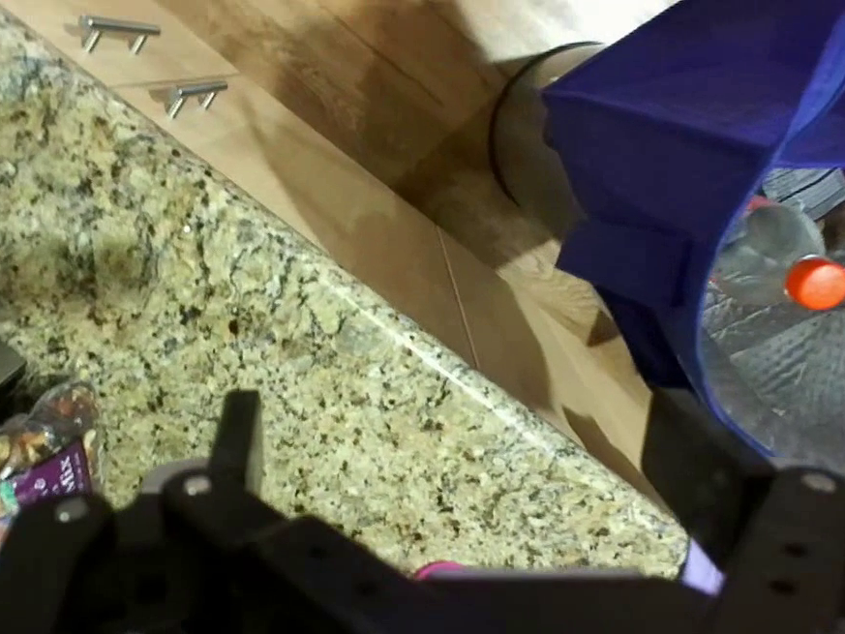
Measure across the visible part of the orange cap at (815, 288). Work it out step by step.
Real size: about 3.2 cm
Endpoints: (806, 308), (830, 260)
Size in the image = sqrt((830 - 806)^2 + (308 - 260)^2) = 54 px
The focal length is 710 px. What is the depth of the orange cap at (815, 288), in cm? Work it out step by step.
Distance = focal length * real size / size in the image = 710 * 3.2 / 54 = 42.1 cm
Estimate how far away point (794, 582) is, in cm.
8.7
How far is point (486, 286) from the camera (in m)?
1.06
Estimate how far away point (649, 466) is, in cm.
16.0
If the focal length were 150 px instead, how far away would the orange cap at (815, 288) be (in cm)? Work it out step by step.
Distance = focal length * real size / size in the image = 150 * 3.2 / 54 = 8.9 cm
